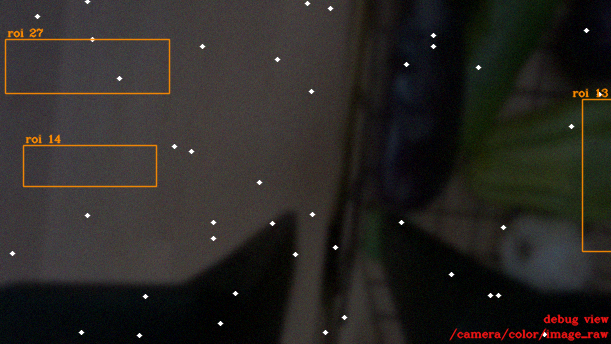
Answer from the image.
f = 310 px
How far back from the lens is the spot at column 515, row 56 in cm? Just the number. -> 15.6
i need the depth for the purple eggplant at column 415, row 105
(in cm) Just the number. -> 13.9
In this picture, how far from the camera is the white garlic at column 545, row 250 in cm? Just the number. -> 17.4
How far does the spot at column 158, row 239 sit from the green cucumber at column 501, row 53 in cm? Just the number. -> 23.9
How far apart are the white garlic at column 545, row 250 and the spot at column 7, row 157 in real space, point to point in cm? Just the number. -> 34.9
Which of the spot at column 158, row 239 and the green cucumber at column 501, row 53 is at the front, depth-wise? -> green cucumber at column 501, row 53
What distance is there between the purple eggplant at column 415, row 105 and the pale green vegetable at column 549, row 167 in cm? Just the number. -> 8.4
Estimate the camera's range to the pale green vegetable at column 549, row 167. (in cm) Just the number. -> 15.8
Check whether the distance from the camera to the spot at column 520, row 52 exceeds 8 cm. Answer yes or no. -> Yes
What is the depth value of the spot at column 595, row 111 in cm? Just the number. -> 15.5
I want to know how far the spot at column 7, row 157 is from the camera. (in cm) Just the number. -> 21.1
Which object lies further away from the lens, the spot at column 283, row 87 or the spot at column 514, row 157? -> spot at column 283, row 87
